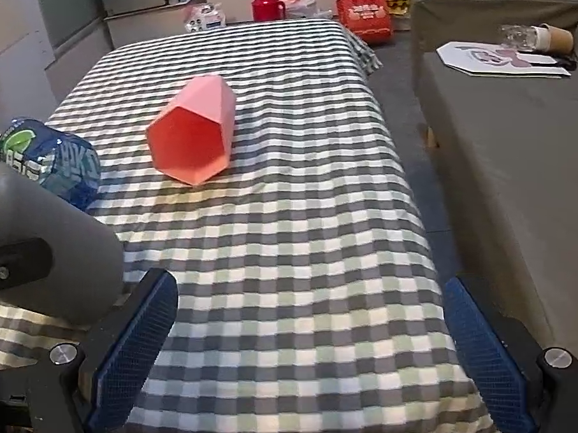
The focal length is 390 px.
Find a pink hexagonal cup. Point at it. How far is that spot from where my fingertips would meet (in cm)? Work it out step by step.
Where the fingertips would meet: at (316, 277), depth ~ 12.9 cm
Pink hexagonal cup: at (190, 135), depth ~ 28.2 cm
Forward = object depth - fingertip depth = 28.2 - 12.9 = 15.3 cm
Right of the fingertips ~ -9.2 cm
Down from the fingertips ~ -6.1 cm
Distance = sqrt(forward**2 + right**2 + down**2) = sqrt(15.3**2 + (-9.2)**2 + (-6.1)**2) = 18.9 cm
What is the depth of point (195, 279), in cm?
23.3
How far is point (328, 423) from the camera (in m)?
0.159
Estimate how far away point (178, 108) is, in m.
0.270
